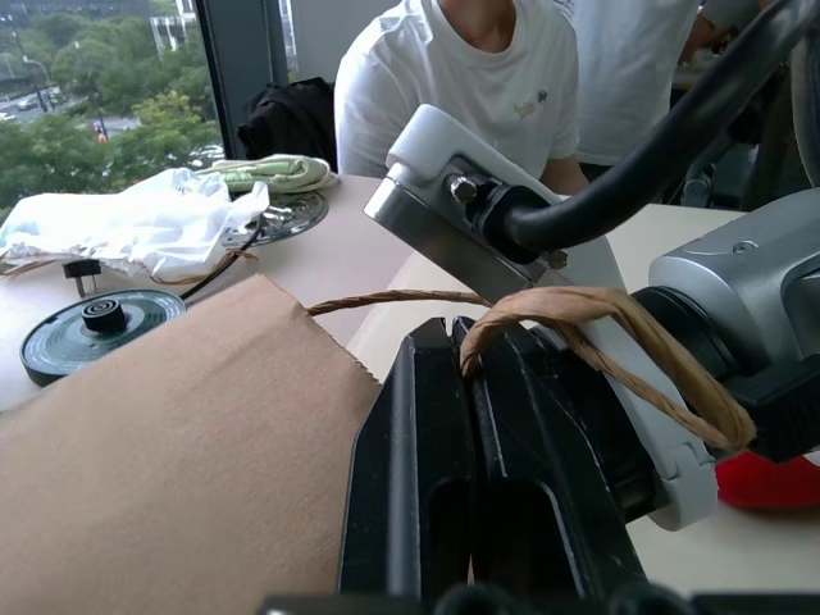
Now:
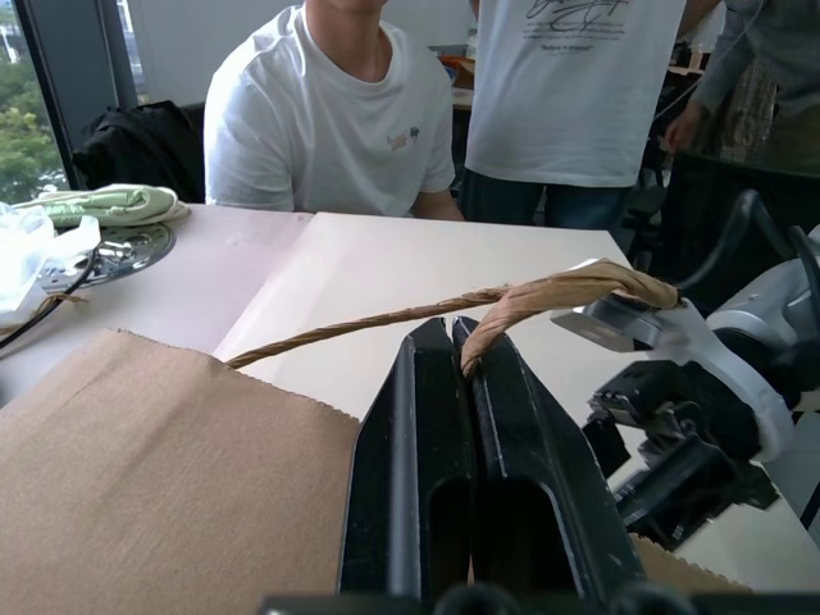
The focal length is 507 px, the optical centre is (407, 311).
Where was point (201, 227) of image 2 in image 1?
[351, 196]
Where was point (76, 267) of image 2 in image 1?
[246, 227]
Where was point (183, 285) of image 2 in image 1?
[335, 249]
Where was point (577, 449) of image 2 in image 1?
on the gripper
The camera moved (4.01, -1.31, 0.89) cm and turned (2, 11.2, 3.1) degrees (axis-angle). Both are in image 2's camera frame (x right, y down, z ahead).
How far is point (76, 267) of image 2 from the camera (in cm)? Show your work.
In image 1: (246, 227)
Lens distortion: small
With the camera's turn undone = (246, 227) rotated by (-2, -11.2, -3.1) degrees = (125, 251)
Shift in x = 125 - 76 = 49 px
Pixels from centre = 125 - 407 = -282 px
Depth = (focal length * move right - pixels from centre * move ahead) / shift = (507 * 4.01 - (-282) * 0.89) / 49 = (2033.07 - (-250.98)) / 49 = 2284.05 / 49 = 46.6 cm
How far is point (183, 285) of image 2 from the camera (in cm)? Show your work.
In image 1: (335, 249)
Lens distortion: small
With the camera's turn undone = (335, 249) rotated by (-2, -11.2, -3.1) degrees = (227, 271)
Shift in x = 227 - 183 = 44 px
Pixels from centre = 227 - 407 = -180 px
Depth = (focal length * move right - pixels from centre * move ahead) / shift = (507 * 4.01 - (-180) * 0.89) / 44 = (2033.07 - (-160.2)) / 44 = 2193.27 / 44 = 49.8 cm
